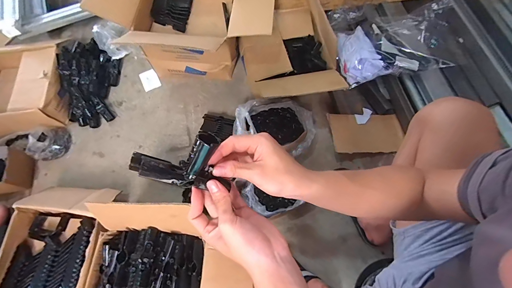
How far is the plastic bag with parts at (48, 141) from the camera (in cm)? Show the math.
Edges: (25, 149), (72, 142)
Real size ≈ 17.8 cm
Size in the image = √((72 − 25)² + (149 − 142)²) = 48 px
Focal length ≈ 250 px
Depth = focal length × real size / size in the image = 250 × 17.8 / 48 = 92.7 cm
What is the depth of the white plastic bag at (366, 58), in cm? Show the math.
Edges: (356, 28), (375, 78)
Real size ≈ 19.4 cm
Size in the image = √((375 − 356)² + (78 − 28)²) = 53 px
Depth = focal length × real size / size in the image = 250 × 19.4 / 53 = 91.5 cm
